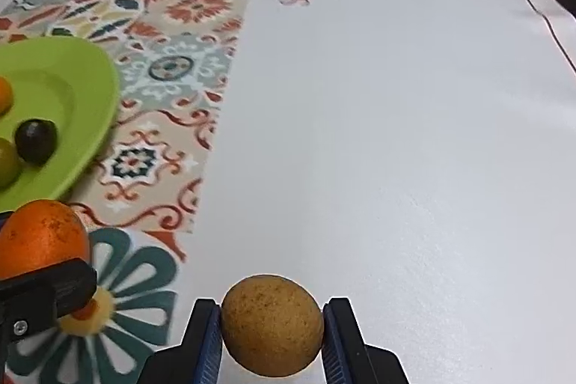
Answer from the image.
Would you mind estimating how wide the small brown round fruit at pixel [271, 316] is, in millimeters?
Maybe 25 millimeters.
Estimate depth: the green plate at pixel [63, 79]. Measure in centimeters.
Depth: 29.4 centimeters.
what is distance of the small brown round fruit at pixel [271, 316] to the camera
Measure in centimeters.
Looks like 10.7 centimeters.
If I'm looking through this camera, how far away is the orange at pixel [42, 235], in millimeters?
About 148 millimeters.
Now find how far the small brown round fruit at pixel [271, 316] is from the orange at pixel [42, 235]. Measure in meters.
I get 0.092 meters.
